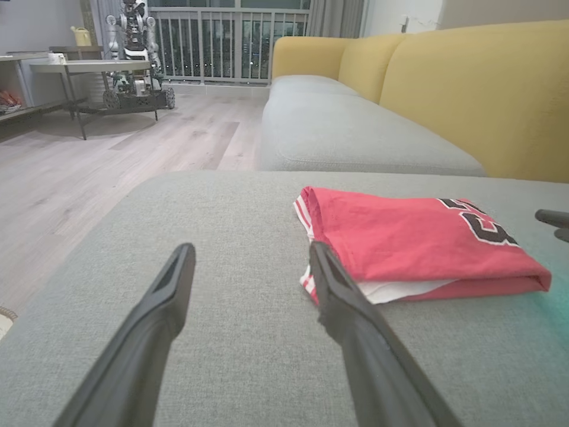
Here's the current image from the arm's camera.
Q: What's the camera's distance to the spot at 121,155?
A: approximately 161.0cm
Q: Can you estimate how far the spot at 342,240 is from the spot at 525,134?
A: approximately 71.2cm
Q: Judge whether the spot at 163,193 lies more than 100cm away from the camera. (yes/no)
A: no
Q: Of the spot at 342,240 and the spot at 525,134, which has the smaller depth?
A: the spot at 342,240
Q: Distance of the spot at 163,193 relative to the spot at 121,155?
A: approximately 144.1cm
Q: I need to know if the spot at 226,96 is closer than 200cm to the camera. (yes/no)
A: no
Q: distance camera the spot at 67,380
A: approximately 18.0cm
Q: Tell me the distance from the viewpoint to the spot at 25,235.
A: approximately 87.3cm
